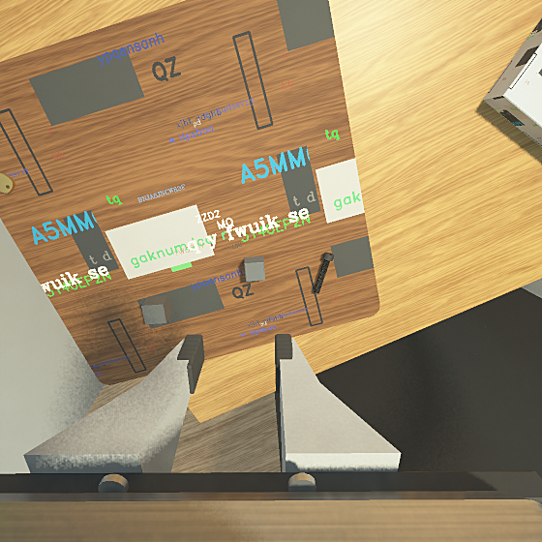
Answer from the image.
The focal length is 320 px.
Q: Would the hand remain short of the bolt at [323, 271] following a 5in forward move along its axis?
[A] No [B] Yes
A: [B] Yes
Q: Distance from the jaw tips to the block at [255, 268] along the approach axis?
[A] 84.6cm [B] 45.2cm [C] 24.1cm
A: [C] 24.1cm
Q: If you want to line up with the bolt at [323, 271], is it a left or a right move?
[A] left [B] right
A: [B] right
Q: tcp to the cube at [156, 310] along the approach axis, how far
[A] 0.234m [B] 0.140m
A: [A] 0.234m
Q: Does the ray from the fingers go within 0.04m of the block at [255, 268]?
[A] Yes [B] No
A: [B] No
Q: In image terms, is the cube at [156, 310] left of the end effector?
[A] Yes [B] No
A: [A] Yes
